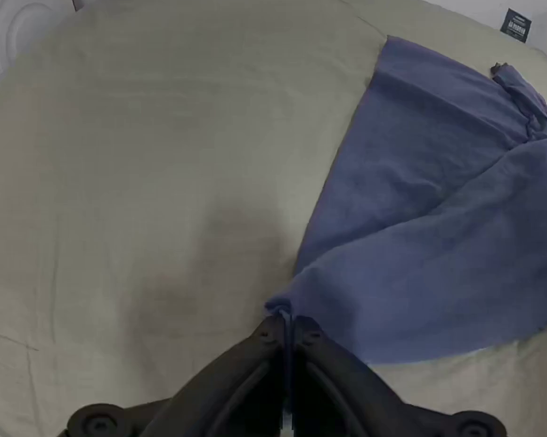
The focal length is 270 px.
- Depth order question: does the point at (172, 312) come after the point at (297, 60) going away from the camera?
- Nope.
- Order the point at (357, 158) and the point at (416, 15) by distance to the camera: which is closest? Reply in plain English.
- Comparing the point at (357, 158) and the point at (416, 15), the smaller distance from the camera belongs to the point at (357, 158).
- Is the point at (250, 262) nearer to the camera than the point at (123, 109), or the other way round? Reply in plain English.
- Weighing the point at (123, 109) against the point at (250, 262) for camera distance, the nearer is the point at (250, 262).
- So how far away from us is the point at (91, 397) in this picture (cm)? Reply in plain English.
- From the lens, the point at (91, 397) is about 10.0 centimeters away.
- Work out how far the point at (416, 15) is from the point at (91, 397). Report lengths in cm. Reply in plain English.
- The point at (91, 397) lies at a distance from the point at (416, 15) of about 82.1 centimeters.
